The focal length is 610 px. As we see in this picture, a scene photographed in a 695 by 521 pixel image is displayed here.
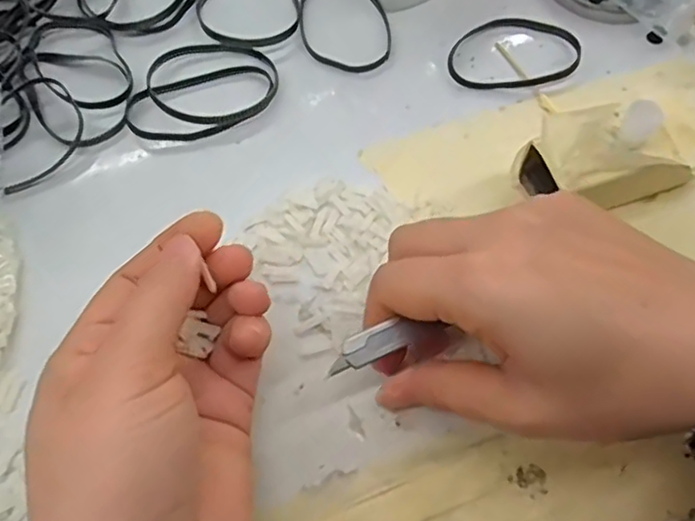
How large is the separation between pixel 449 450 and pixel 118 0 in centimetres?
28.7

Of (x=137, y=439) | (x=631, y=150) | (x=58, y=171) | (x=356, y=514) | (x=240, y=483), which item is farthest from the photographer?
(x=58, y=171)

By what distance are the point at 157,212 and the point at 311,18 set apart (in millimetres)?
138

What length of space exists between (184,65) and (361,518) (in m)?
0.230

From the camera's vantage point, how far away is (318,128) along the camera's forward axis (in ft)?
0.989

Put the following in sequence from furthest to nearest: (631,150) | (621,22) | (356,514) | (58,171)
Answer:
(621,22), (58,171), (631,150), (356,514)

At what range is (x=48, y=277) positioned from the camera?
262mm

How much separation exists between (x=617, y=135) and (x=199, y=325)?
188 mm

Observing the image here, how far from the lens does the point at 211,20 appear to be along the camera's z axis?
1.079 feet

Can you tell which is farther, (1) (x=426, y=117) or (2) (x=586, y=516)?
(1) (x=426, y=117)

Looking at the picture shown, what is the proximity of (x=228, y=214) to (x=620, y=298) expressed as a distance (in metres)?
0.169

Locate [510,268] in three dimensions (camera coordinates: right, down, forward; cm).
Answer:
(4.9, 0.2, 18.7)

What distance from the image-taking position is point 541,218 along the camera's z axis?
0.663 feet

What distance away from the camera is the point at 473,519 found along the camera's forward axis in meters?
0.225

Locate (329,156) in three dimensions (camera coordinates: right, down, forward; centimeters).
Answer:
(-0.9, -5.0, 29.5)

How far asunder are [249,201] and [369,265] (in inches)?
2.51

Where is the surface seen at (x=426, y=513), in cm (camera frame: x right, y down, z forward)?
(2.8, 9.2, 22.4)

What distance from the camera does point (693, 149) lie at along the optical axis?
25.8 cm

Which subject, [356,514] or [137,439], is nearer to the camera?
[137,439]

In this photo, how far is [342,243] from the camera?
270 mm

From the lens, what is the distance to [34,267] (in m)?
0.262

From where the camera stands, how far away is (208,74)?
0.310 metres

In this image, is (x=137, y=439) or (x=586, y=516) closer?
(x=137, y=439)
